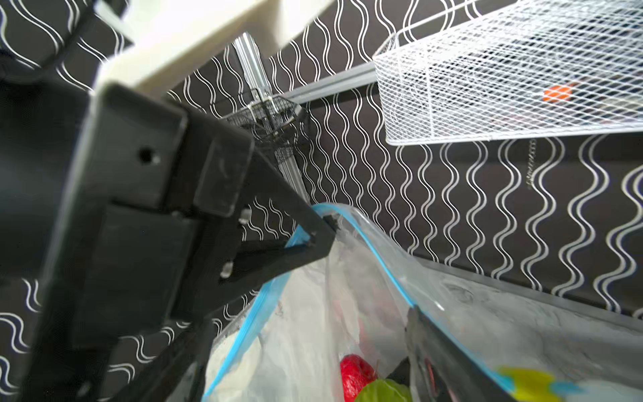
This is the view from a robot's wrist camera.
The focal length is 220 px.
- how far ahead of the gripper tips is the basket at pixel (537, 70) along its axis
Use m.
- approximately 0.151 m
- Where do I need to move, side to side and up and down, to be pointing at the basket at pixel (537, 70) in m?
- right 0.196 m, up 0.090 m
